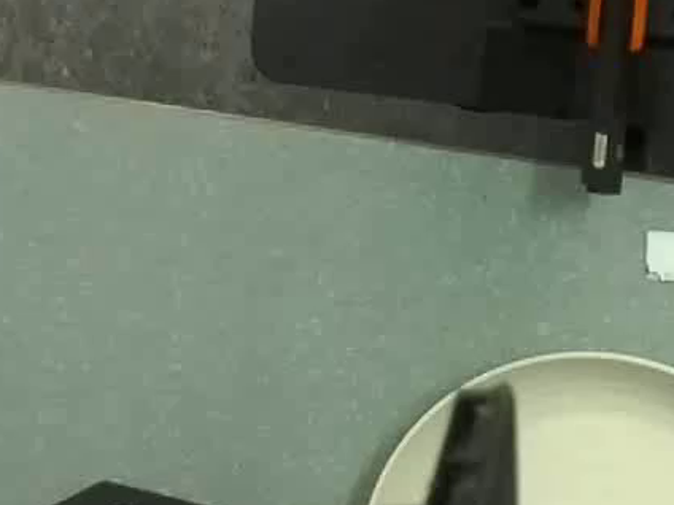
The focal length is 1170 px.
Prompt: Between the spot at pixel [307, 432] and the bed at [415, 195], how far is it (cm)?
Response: Not in view.

Prompt: Give the 3D distance separating the spot at pixel [229, 450] and the spot at pixel [202, 62]. Give it in cm.
Response: 105.6 centimetres.

Prompt: At which pixel can you see a plate, and how far away, in cm?
Response: [668, 493], 60.0 centimetres

Prompt: Could you work out the distance between the spot at pixel [313, 213] and the spot at pixel [261, 161] (cm)?
Response: 4.2 centimetres.

